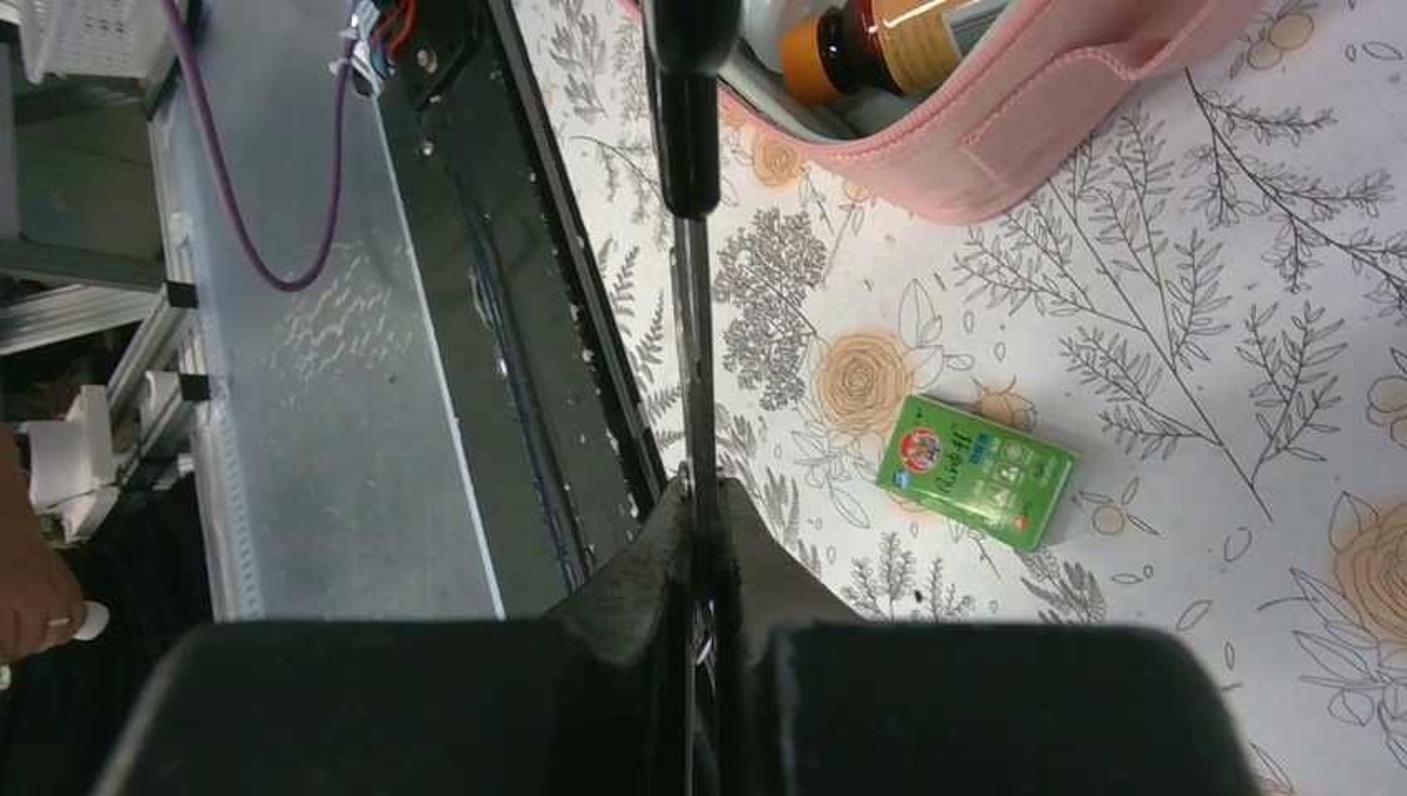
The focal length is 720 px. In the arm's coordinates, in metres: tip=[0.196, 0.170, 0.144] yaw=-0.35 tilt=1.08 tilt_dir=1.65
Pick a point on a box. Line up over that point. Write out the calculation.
Box: pixel (964, 465)
Going straight down, the gripper lands at: (929, 473)
Offset right in the image ≈ 0.012 m
Offset up in the image ≈ 0.003 m
Image right, in the arm's axes = (cos(yaw), sin(yaw)) = (cos(-0.35), sin(-0.35)) = (0.939, -0.343)
Image up, in the arm's axes = (-sin(yaw), cos(yaw)) = (0.343, 0.939)
Move = offset right · image right + offset up · image up = 0.012 · (0.939, -0.343) + 0.003 · (0.343, 0.939) = (0.012, -0.001) m
Goal = tip + move = (0.196, 0.170) + (0.012, -0.001) = (0.208, 0.169) m
Distance to move = √(0.012² + (-0.001)²) = 0.012 m
Lined up before the move (within 0.02 m)? 0.012 < 0.02, so yes
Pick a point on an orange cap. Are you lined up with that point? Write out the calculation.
Orange cap: pixel (813, 90)
Going straight down, the gripper lands at: (929, 473)
Offset right in the image ≈ -0.032 m
Offset up in the image ≈ 0.137 m
Image right, in the arm's axes = (cos(yaw), sin(yaw)) = (cos(-0.35), sin(-0.35)) = (0.939, -0.343)
Image up, in the arm's axes = (-sin(yaw), cos(yaw)) = (0.343, 0.939)
Move = offset right · image right + offset up · image up = -0.032 · (0.939, -0.343) + 0.137 · (0.343, 0.939) = (0.017, 0.140) m
Goal = tip + move = (0.196, 0.170) + (0.017, 0.140) = (0.213, 0.310) m
Distance to move = √(0.017² + 0.140²) = 0.141 m
Lined up (within 0.02 m)? 0.141 ≥ 0.02, so no
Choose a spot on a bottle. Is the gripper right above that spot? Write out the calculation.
Bottle: pixel (891, 45)
Going straight down, the gripper lands at: (929, 473)
Offset right in the image ≈ 0.003 m
Offset up in the image ≈ 0.137 m
Image right, in the arm's axes = (cos(yaw), sin(yaw)) = (cos(-0.35), sin(-0.35)) = (0.939, -0.343)
Image up, in the arm's axes = (-sin(yaw), cos(yaw)) = (0.343, 0.939)
Move = offset right · image right + offset up · image up = 0.003 · (0.939, -0.343) + 0.137 · (0.343, 0.939) = (0.050, 0.128) m
Goal = tip + move = (0.196, 0.170) + (0.050, 0.128) = (0.246, 0.298) m
Distance to move = √(0.050² + 0.128²) = 0.137 m
Lined up (within 0.02 m)? 0.137 ≥ 0.02, so no
